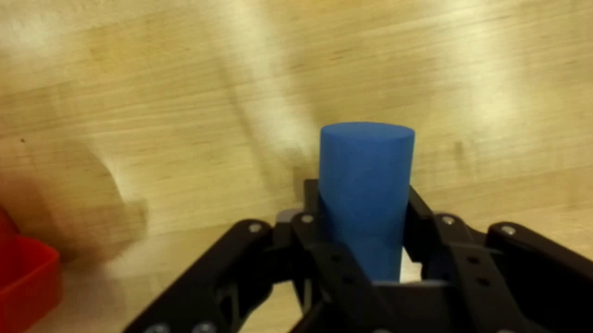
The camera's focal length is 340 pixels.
Pixel x=574, y=73 has a depth from the camera of 18.5 cm.
Between pixel x=366, y=99 and pixel x=120, y=319, the nearer to the camera turns out to be pixel x=366, y=99.
The scene depth at pixel x=284, y=171 is 20.7 cm.
